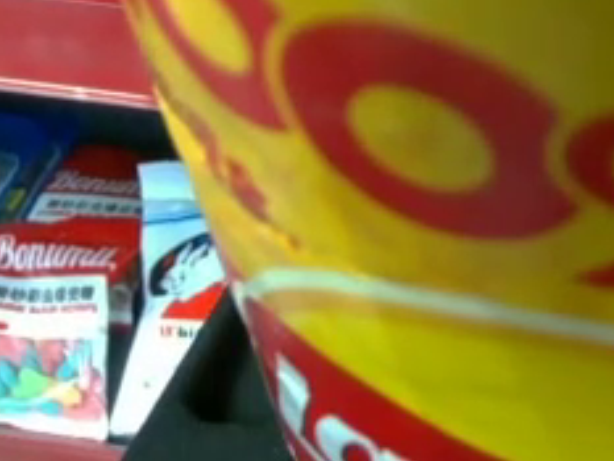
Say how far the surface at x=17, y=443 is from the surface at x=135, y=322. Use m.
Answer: 0.119 m
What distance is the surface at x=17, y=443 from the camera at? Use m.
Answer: 0.694 m
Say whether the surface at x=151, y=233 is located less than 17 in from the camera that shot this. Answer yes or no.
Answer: no
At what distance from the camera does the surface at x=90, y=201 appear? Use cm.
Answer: 78.2 cm
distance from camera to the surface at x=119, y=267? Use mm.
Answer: 714 mm
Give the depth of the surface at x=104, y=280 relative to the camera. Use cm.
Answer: 70.7 cm
